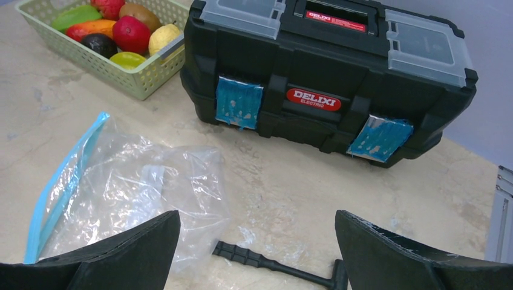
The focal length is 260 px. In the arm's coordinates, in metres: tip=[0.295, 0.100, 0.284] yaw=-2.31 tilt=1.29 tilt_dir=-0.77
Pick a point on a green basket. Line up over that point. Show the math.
Green basket: at (140, 81)
Where the gripper would land: (235, 272)
Error right in the picture ≈ -0.184 m
Error up in the picture ≈ 0.301 m
Picture right, in the arm's axes = (cos(yaw), sin(yaw)) = (cos(-2.31), sin(-2.31)) = (-0.674, -0.739)
Picture up, in the arm's axes = (-sin(yaw), cos(yaw)) = (0.739, -0.674)
Move = error right * picture right + error up * picture up = -0.184 * (-0.674, -0.739) + 0.301 * (0.739, -0.674) = (0.346, -0.067) m
New position = tip + move = (0.295, 0.100) + (0.346, -0.067) = (0.641, 0.033) m
Length of the move = sqrt(0.346^2 + (-0.067)^2) = 0.352 m
Lined up before the move (within 0.02 m)? 0.352 >= 0.02, so no
